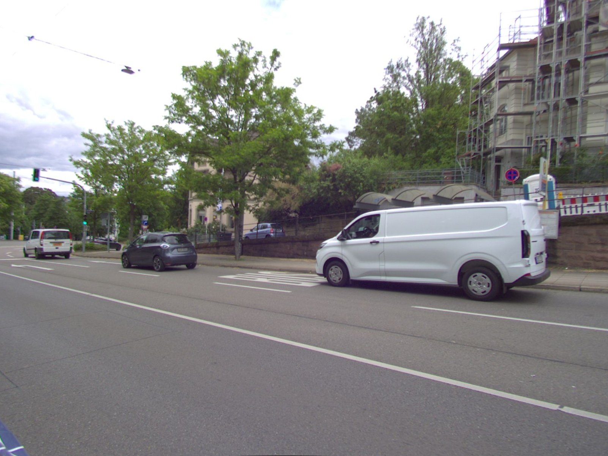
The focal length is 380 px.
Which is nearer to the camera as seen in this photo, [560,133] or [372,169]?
[560,133]

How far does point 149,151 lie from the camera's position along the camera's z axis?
24.3 metres

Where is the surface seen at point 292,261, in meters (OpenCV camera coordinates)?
(-0.54, 1.51, 17.66)

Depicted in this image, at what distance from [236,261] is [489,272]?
12.7 meters

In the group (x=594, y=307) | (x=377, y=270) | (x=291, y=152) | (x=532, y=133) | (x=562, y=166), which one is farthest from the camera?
(x=532, y=133)

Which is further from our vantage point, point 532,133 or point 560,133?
point 532,133

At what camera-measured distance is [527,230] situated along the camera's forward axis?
286 inches

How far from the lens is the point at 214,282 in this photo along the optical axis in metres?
11.3

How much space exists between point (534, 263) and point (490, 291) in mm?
943

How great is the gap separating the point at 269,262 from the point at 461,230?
415 inches

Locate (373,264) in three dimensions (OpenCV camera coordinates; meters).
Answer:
(1.66, 0.86, 9.23)

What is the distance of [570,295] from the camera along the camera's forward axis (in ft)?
26.3

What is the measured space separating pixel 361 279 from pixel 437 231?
223 centimetres

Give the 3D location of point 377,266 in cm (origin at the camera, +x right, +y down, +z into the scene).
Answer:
(176, 88, 916)

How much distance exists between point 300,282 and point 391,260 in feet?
10.1

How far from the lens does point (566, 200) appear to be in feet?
65.2

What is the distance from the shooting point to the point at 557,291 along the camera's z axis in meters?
8.59

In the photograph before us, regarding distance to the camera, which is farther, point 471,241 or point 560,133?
point 560,133

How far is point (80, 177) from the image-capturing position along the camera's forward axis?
36925 mm

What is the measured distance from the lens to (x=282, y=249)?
19924mm

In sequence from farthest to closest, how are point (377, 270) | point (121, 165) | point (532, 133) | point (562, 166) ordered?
point (121, 165) > point (532, 133) > point (562, 166) > point (377, 270)

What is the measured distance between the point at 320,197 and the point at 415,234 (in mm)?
20762

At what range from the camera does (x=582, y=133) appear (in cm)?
2045
